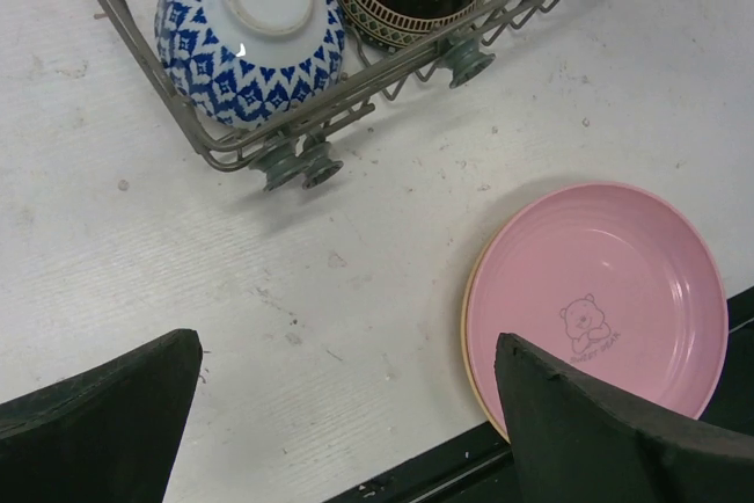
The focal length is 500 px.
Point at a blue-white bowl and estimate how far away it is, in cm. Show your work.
Pixel: (248, 51)
Endpoints: (162, 64), (341, 64)
Apparent size = 341 - 162 = 179 px
Physical size ≈ 10.5 cm
Distance from the camera = focal length · physical size / apparent size = 500 · 10.5 / 179 = 29.3 cm
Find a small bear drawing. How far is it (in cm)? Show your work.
Pixel: (582, 315)
Endpoints: (573, 301), (594, 342)
Apparent size = √((594 - 573)² + (342 - 301)²) = 46 px
Physical size ≈ 3.4 cm
Distance from the camera = focal length · physical size / apparent size = 500 · 3.4 / 46 = 37.0 cm
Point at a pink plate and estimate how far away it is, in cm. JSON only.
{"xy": [595, 278], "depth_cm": 36.9}
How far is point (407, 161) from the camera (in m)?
0.355
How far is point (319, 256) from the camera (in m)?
0.339
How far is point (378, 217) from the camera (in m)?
0.348
